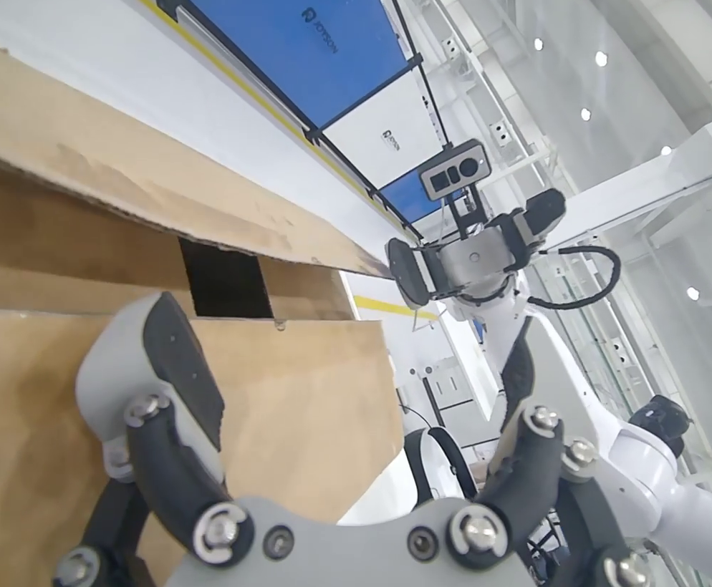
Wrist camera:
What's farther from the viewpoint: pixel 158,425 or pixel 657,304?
The more distant is pixel 657,304.
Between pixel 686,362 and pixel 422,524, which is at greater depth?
Pixel 686,362 is farther.
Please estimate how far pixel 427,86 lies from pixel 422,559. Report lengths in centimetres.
The distance is about 348 cm.
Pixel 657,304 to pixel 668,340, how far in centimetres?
Somewhere around 57 cm.
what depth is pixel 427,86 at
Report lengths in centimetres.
The depth is 295 cm.
